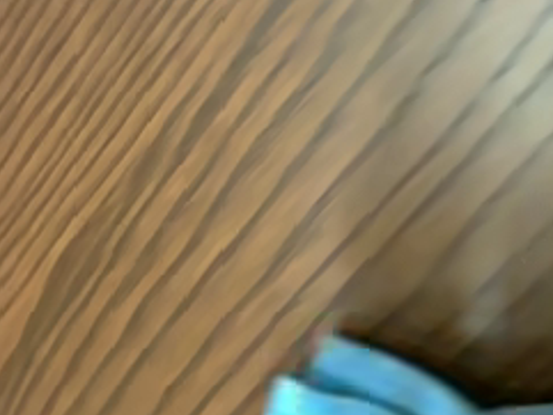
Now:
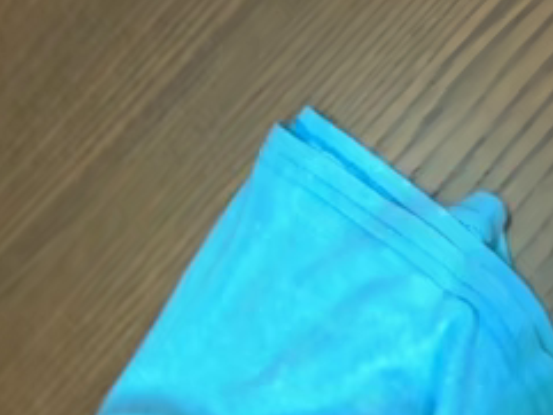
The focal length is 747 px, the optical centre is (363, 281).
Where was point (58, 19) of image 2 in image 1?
out of view
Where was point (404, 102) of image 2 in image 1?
out of view
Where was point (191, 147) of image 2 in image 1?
out of view
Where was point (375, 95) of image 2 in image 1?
out of view
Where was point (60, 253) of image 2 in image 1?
out of view
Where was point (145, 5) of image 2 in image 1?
out of view
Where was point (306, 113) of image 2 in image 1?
out of view
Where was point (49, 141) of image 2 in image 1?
out of view
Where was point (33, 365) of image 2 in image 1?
out of view
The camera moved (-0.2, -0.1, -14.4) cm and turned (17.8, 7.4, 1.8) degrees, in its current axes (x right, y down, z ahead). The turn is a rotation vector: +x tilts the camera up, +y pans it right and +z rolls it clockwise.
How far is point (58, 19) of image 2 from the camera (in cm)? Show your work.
Same point in image 1: out of view, so can't triangulate
Estimated depth ≈ 35.0 cm
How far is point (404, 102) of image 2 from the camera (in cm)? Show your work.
Same point in image 1: out of view, so can't triangulate
Estimated depth ≈ 31.0 cm
